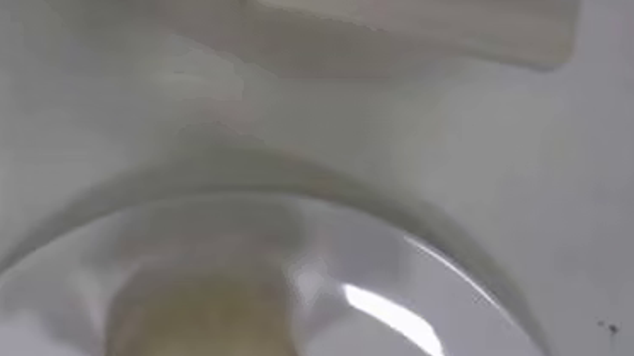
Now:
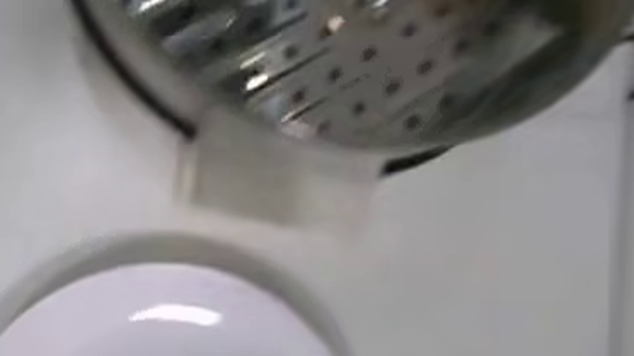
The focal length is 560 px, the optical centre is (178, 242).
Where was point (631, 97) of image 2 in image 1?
out of view
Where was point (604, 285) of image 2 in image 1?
out of view
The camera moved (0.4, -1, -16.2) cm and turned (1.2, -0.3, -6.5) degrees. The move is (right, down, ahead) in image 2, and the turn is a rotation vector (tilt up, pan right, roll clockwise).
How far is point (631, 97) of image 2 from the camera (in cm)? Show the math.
Same point in image 1: out of view, so can't triangulate
Depth ≈ 45.6 cm
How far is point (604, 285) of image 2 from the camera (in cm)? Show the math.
Same point in image 1: out of view, so can't triangulate
Depth ≈ 44.2 cm
